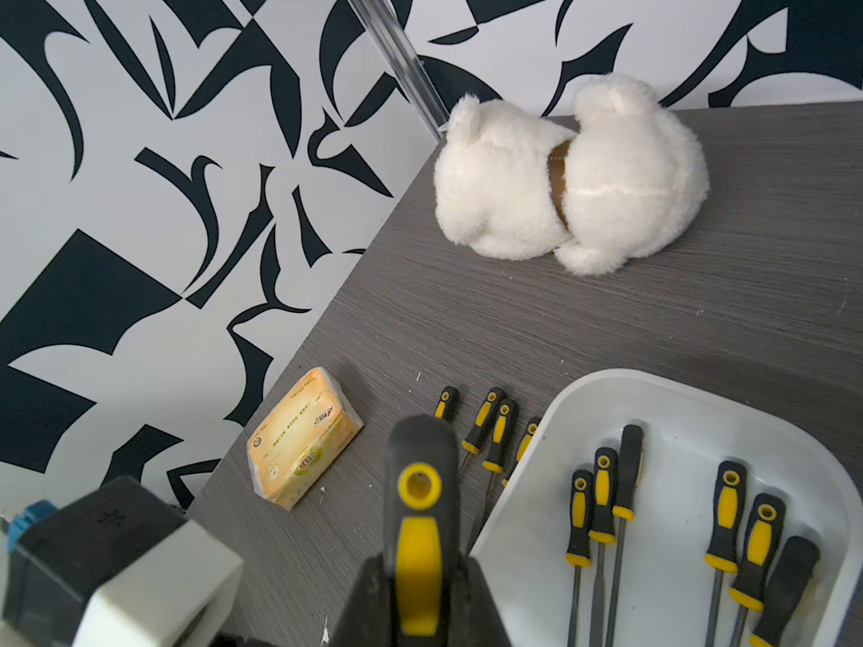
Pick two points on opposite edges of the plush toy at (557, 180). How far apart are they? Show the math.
Actual span: about 22.1 cm
Edges: (437, 199), (704, 159)
Span in the image = sqrt((704 - 437)^2 + (199 - 159)^2) = 270 px
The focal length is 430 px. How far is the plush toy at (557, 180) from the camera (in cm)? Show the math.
Depth = focal length * actual span / span in the image = 430 * 22.1 / 270 = 35.2 cm
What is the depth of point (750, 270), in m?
0.342
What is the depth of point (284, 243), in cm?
66.4
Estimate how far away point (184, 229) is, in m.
0.577
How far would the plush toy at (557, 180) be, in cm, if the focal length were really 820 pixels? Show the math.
Depth = focal length * actual span / span in the image = 820 * 22.1 / 270 = 67.1 cm
